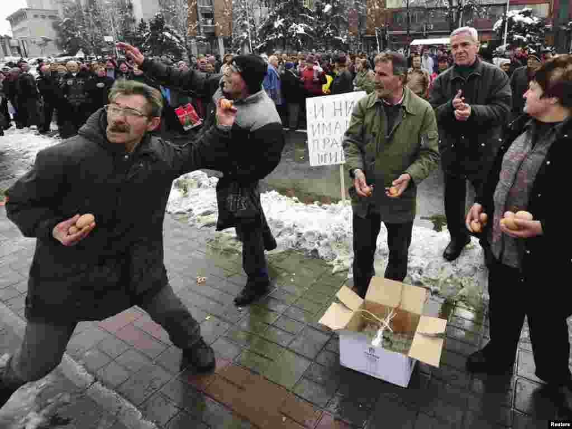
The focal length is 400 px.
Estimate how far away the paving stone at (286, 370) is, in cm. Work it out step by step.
Endpoints: (267, 361), (301, 377)
Actual size ≈ 28.5 cm
Size in the image = √((301 - 267)² + (377 - 361)²) = 38 px
Depth = focal length · actual size / size in the image = 400 · 28.5 / 38 = 300.0 cm
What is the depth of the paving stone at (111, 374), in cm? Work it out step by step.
Endpoints: (98, 375), (128, 375)
Actual size ≈ 23.3 cm
Size in the image = 128 - 98 = 30 px
Depth = focal length · actual size / size in the image = 400 · 23.3 / 30 = 310.7 cm
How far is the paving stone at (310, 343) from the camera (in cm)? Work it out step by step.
Endpoints: (316, 329), (299, 354)
Actual size ≈ 25.3 cm
Size in the image = √((316 - 299)² + (354 - 329)²) = 30 px
Depth = focal length · actual size / size in the image = 400 · 25.3 / 30 = 337.3 cm
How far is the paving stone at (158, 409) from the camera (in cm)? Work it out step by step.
Endpoints: (141, 404), (177, 413)
Actual size ≈ 25.5 cm
Size in the image = √((177 - 141)² + (413 - 404)²) = 37 px
Depth = focal length · actual size / size in the image = 400 · 25.5 / 37 = 275.7 cm
